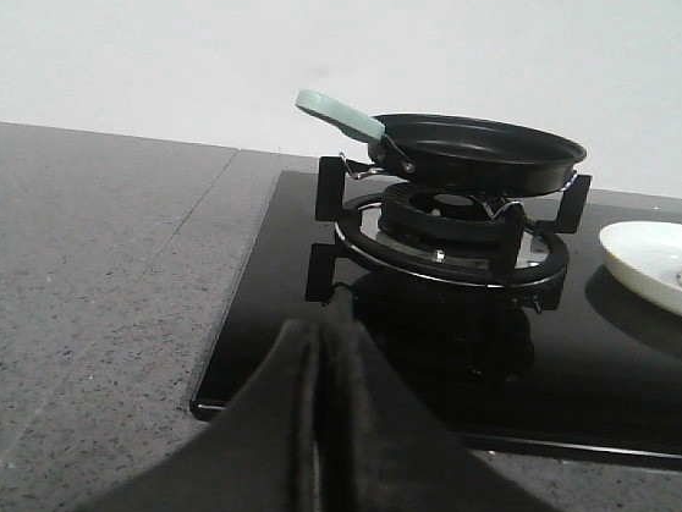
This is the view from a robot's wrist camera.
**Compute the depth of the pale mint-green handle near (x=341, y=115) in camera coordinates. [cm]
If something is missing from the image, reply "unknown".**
about 34.9 cm

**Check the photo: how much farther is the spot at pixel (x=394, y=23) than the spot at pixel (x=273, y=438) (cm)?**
about 58.9 cm

